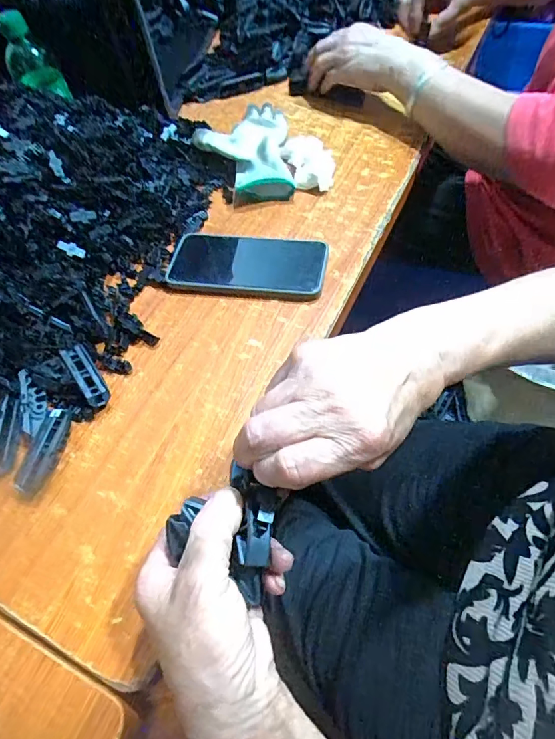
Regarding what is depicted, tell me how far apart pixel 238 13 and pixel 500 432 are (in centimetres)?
81.2

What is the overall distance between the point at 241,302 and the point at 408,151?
0.31 meters

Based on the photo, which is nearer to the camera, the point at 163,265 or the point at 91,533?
the point at 91,533

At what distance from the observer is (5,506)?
14.09 inches

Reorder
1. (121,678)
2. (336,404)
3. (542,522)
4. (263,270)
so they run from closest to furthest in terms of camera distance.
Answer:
(336,404) < (121,678) < (542,522) < (263,270)

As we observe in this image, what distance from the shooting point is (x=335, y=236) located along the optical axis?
489 millimetres

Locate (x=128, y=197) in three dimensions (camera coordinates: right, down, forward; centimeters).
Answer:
(-17.0, -19.6, 50.3)

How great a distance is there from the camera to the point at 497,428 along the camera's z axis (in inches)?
17.32

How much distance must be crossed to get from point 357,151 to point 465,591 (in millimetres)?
518

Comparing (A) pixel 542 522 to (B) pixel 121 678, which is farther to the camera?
(A) pixel 542 522

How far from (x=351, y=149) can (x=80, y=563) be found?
0.56 meters

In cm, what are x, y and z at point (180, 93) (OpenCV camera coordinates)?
(-15.3, -43.3, 69.1)

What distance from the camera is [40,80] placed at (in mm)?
591

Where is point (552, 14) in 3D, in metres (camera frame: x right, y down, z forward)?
(0.551, -0.714, 0.885)

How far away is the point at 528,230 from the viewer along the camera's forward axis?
2.254 ft

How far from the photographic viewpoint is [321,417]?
23.0 centimetres

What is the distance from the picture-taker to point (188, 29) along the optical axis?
0.82 meters

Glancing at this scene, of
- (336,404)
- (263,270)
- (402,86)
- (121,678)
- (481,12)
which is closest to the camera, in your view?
(336,404)

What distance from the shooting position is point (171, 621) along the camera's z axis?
0.748 feet

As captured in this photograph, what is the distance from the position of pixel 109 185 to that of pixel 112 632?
441mm

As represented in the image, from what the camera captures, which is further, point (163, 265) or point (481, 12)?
point (481, 12)

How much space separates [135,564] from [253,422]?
0.537 feet

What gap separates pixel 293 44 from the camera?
68.4cm
